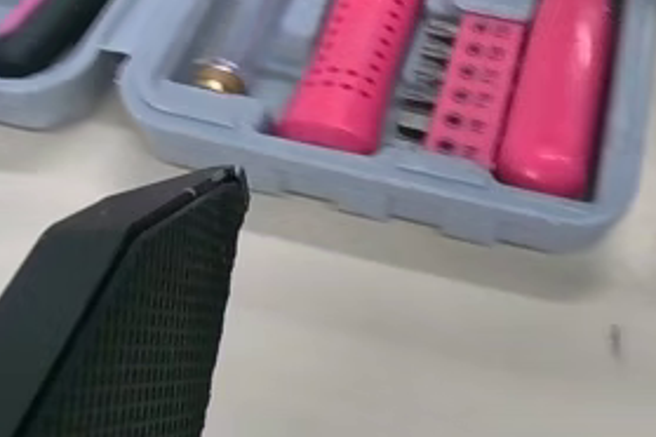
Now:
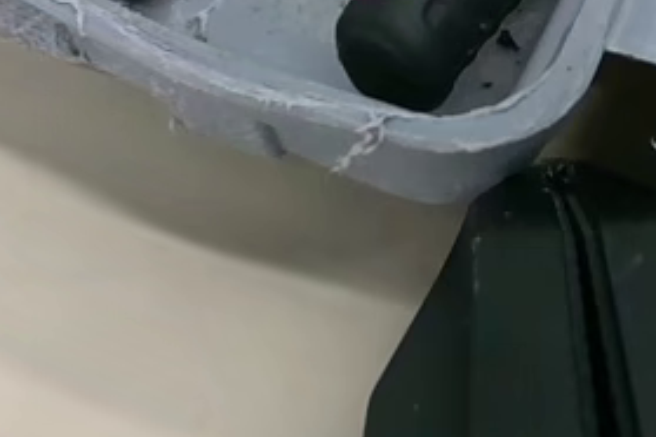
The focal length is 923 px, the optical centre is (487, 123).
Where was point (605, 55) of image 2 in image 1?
[100, 51]
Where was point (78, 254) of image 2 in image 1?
out of view
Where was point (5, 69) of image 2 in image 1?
out of view
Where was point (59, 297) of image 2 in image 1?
out of view
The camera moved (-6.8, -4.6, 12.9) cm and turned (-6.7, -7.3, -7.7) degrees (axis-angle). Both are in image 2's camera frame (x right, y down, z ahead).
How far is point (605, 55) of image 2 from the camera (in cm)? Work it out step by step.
Same point in image 1: (100, 51)
Lens distortion: small
Without the rotation = (100, 51) rotated by (6.7, 7.3, 7.7) degrees = (246, -96)
Parallax in x = 246 - 605 = -359 px
Pixels from centre = 246 - 487 = -241 px
Depth = (focal length * move right - pixels from centre * move ahead) / parallax = (923 * (-6.8) - (-241) * 12.9) / (-359) = (-6276.4 - (-3108.9)) / (-359) = -3167.5 / (-359) = 8.8 cm
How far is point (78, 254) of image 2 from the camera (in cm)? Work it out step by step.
Same point in image 1: out of view, so can't triangulate
Depth ~ 9.7 cm
